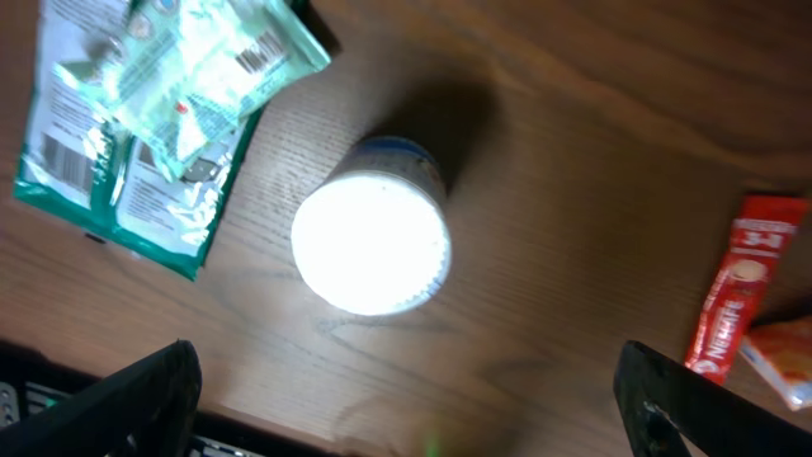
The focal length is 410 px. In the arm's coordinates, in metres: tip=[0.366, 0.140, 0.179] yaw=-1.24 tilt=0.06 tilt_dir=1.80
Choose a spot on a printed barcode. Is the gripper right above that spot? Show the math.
Printed barcode: pixel (69, 165)
Going straight down, the gripper lands at: (417, 206)
Error right in the picture ≈ -0.238 m
Error up in the picture ≈ -0.005 m (as if seen from straight overhead; perspective puts the point's pixel above the landing spot)
Picture right, in the arm's axes = (cos(yaw), sin(yaw)) = (cos(-1.24), sin(-1.24)) = (0.325, -0.946)
Picture up, in the arm's axes = (-sin(yaw), cos(yaw)) = (0.946, 0.325)
Move = error right × picture right + error up × picture up = -0.238 × (0.325, -0.946) + (-0.005) × (0.946, 0.325) = (-0.082, 0.224) m
Goal = tip + move = (0.366, 0.140) + (-0.082, 0.224) = (0.284, 0.364) m
Length of the move = √((-0.082)² + 0.224²) = 0.239 m
Lined up (within 0.02 m)? 0.239 ≥ 0.02, so no
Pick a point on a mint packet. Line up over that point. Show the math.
Mint packet: pixel (204, 56)
Going straight down, the gripper lands at: (417, 206)
Error right in the picture ≈ -0.115 m
Error up in the picture ≈ 0.064 m
Picture right, in the arm's axes = (cos(yaw), sin(yaw)) = (cos(-1.24), sin(-1.24)) = (0.325, -0.946)
Picture up, in the arm's axes = (-sin(yaw), cos(yaw)) = (0.946, 0.325)
Move = error right × picture right + error up × picture up = -0.115 × (0.325, -0.946) + 0.064 × (0.946, 0.325) = (0.023, 0.130) m
Goal = tip + move = (0.366, 0.140) + (0.023, 0.130) = (0.389, 0.270) m
Length of the move = √(0.023² + 0.130²) = 0.132 m
Lined up before moving (within 0.02 m)? 0.132 ≥ 0.02, so no
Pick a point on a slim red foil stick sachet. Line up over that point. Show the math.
Slim red foil stick sachet: pixel (770, 216)
Going straight down, the gripper lands at: (417, 206)
Error right in the picture ≈ 0.220 m
Error up in the picture ≈ -0.028 m
Picture right, in the arm's axes = (cos(yaw), sin(yaw)) = (cos(-1.24), sin(-1.24)) = (0.325, -0.946)
Picture up, in the arm's axes = (-sin(yaw), cos(yaw)) = (0.946, 0.325)
Move = error right × picture right + error up × picture up = 0.220 × (0.325, -0.946) + (-0.028) × (0.946, 0.325) = (0.045, -0.217) m
Goal = tip + move = (0.366, 0.140) + (0.045, -0.217) = (0.411, -0.077) m
Length of the move = √(0.045² + (-0.217)²) = 0.222 m
Lined up before moving (within 0.02 m)? 0.222 ≥ 0.02, so no
